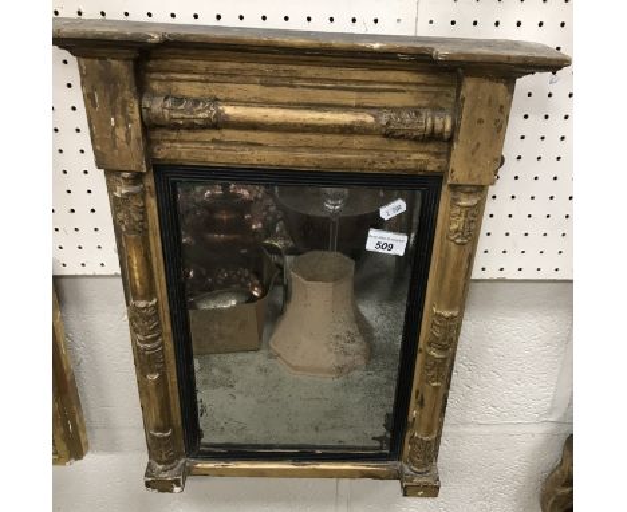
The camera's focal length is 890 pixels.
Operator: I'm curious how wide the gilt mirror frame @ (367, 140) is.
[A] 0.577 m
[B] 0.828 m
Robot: A
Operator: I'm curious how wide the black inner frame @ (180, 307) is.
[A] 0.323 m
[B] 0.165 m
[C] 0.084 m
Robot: A
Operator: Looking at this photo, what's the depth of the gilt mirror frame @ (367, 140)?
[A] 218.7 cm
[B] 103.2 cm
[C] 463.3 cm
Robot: B
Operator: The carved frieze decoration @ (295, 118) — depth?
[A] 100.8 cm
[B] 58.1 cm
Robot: A
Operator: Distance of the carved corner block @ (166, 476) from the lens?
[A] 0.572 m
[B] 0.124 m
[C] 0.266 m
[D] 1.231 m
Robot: D
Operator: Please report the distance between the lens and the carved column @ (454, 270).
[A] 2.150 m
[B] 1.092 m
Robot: B
